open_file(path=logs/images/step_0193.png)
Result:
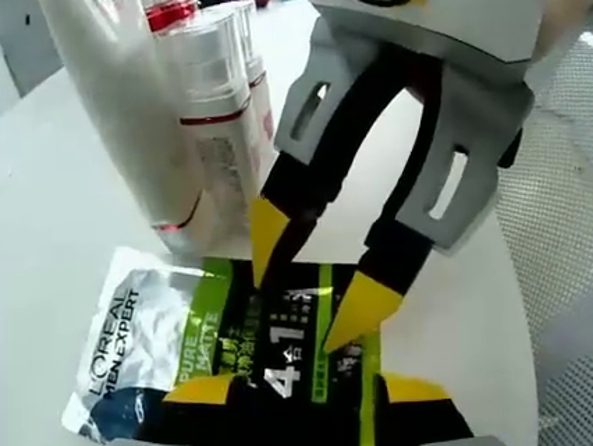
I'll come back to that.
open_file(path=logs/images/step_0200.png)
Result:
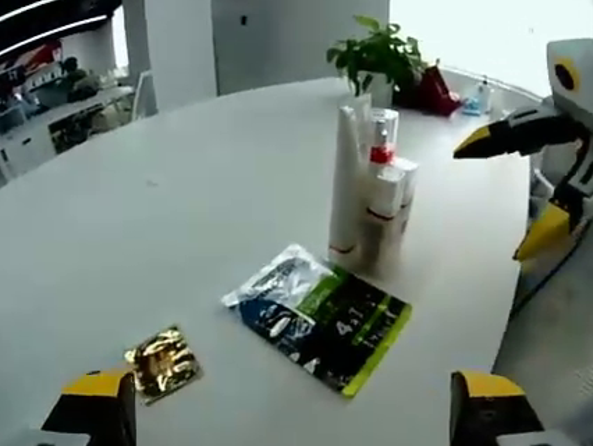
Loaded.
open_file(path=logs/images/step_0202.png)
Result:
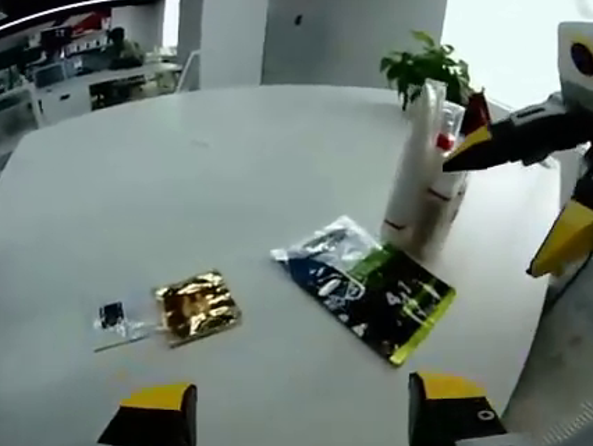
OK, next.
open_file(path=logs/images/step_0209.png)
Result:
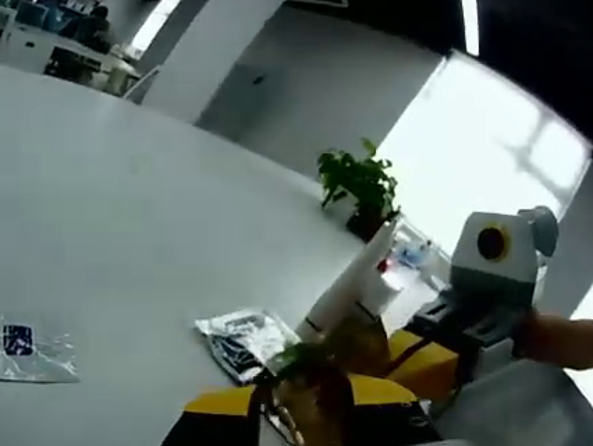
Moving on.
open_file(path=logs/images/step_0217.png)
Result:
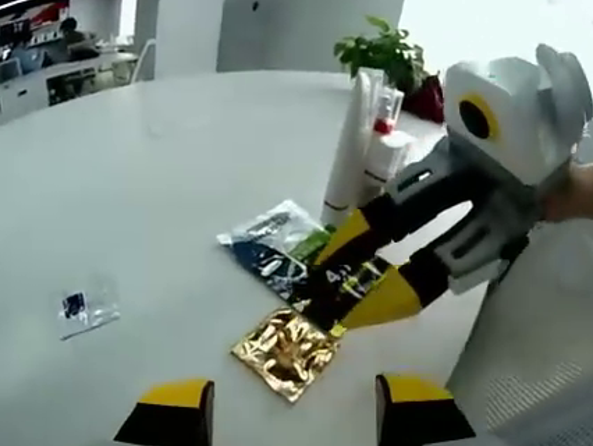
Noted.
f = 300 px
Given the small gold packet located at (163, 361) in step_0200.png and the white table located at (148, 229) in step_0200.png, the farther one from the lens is the white table.
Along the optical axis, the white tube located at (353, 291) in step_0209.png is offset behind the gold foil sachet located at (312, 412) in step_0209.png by 190 millimeters.
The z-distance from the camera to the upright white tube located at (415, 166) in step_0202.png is 265 millimeters.
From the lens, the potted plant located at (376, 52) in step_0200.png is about 900 millimeters away.
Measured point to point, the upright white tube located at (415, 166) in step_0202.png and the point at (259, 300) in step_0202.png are 190 millimeters apart.
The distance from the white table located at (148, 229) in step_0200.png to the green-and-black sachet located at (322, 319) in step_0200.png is 286 millimeters.
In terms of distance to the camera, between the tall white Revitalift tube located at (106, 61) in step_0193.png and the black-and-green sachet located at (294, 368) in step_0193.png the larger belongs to the black-and-green sachet.
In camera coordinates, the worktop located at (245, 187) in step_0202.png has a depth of 402 millimeters.
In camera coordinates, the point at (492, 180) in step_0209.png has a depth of 2158 millimeters.
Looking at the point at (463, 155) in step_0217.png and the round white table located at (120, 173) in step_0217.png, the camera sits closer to the point at (463, 155) in step_0217.png.
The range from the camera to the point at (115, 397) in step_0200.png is 71 millimeters.
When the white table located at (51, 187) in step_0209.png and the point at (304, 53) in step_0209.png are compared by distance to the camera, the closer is the white table located at (51, 187) in step_0209.png.
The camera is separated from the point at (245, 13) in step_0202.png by 2341 millimeters.
